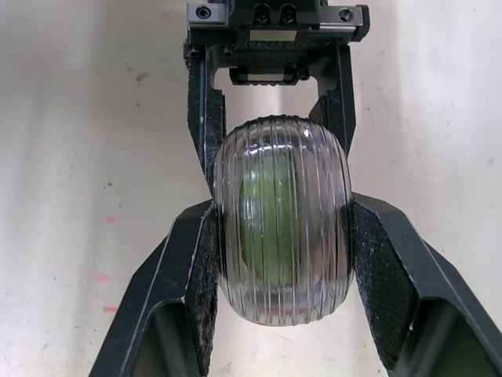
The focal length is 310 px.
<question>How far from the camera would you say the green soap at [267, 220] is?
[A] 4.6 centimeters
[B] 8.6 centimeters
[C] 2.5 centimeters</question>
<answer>B</answer>
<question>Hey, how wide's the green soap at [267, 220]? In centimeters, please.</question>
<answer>1.7 centimeters</answer>
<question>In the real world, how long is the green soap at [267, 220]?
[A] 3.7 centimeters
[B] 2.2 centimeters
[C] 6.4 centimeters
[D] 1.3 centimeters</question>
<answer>A</answer>
